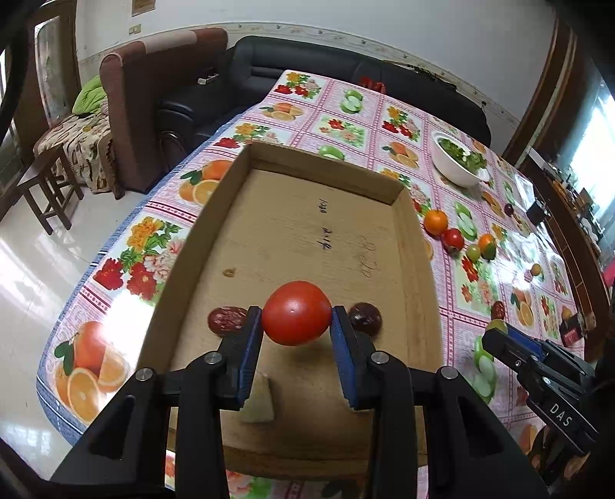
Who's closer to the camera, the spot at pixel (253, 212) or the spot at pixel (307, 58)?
the spot at pixel (253, 212)
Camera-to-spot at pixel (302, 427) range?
13.3 cm
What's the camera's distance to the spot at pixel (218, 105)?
107.8 cm
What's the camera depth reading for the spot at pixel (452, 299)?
22.6 cm
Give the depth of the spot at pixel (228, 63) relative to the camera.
114.2 cm
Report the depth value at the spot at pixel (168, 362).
14.1 cm
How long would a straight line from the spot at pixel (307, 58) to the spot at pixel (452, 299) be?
150.1 cm
